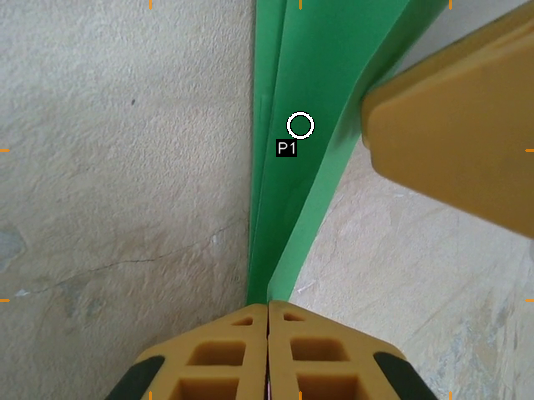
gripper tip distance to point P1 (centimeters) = 6
